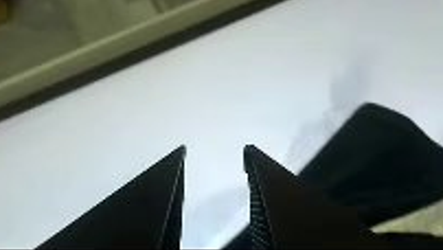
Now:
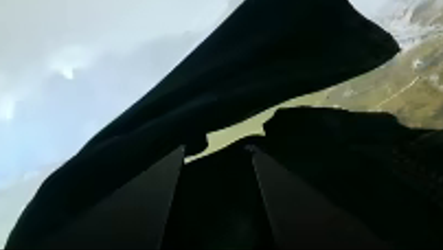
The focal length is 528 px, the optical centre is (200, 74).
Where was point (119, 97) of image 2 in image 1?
[229, 229]
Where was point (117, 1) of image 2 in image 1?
[225, 143]
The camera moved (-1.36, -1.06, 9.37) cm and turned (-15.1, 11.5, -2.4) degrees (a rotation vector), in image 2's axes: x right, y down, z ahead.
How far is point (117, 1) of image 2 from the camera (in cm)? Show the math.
In image 1: (225, 143)
Lens distortion: small
Without the rotation = (225, 143) rotated by (15.1, -11.5, 2.4) degrees = (118, 1)
Disparity in x = 118 − 117 = 1 px, too small to triangulate
Estimated depth ≈ 65.6 cm
